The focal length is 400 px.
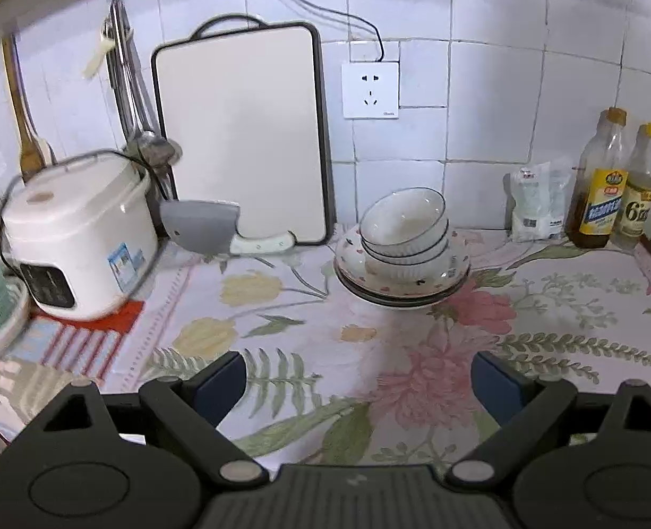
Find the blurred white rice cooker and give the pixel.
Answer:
[80,239]

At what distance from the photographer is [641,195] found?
0.537 m

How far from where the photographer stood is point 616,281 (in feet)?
1.790

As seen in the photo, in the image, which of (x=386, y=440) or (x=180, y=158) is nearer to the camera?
(x=386, y=440)

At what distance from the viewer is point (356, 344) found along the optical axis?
1.684 ft

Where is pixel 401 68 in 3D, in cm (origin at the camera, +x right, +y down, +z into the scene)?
(11.2, -29.9, 54.5)

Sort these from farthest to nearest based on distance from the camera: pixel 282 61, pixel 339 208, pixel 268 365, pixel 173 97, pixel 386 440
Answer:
pixel 339 208 > pixel 173 97 > pixel 282 61 > pixel 268 365 > pixel 386 440

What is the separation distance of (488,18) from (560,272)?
1.392 ft

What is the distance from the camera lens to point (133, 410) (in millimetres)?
88

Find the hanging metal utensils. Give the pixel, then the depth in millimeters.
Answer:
[129,95], 584 millimeters

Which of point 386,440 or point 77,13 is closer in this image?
point 386,440

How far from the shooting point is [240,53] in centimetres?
53.7

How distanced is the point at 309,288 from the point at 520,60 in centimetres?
48.8

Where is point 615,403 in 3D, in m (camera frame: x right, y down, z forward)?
(0.067, 0.033, 0.070)

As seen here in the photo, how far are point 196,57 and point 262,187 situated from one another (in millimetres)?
247

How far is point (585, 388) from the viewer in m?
0.403

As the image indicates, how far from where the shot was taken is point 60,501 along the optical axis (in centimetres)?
4.6

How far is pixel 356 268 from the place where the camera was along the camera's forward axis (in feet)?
1.934

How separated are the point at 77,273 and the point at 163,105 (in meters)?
0.304
